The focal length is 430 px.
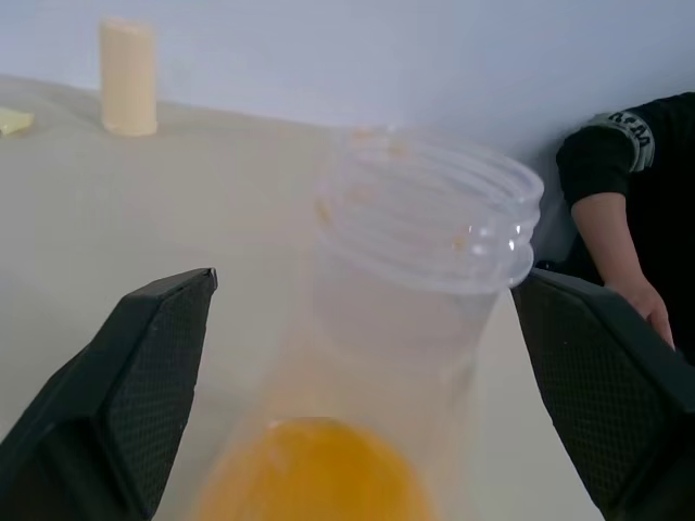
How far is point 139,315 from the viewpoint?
6.8 cm

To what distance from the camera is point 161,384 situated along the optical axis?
0.070 m

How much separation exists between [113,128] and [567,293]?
0.472 m

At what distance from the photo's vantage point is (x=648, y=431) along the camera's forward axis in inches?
2.34

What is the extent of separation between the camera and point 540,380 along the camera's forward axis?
0.088 m

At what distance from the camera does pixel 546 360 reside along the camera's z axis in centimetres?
8.4

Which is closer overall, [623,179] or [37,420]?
[37,420]

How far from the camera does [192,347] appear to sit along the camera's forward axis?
8.6 cm

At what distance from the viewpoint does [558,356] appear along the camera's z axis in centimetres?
8.0

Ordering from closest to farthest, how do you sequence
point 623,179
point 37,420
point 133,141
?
1. point 37,420
2. point 133,141
3. point 623,179

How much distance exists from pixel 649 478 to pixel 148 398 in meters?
0.075

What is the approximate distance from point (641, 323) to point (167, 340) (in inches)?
3.05

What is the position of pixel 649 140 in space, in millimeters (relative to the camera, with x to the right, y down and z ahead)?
(541, -212, 743)

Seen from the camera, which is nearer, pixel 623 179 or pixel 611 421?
pixel 611 421

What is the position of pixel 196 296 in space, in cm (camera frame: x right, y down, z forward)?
(-3.0, 0.7, 8.8)

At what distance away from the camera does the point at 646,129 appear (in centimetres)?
74.5

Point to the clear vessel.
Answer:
(417,283)

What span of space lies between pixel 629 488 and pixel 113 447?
0.075 metres
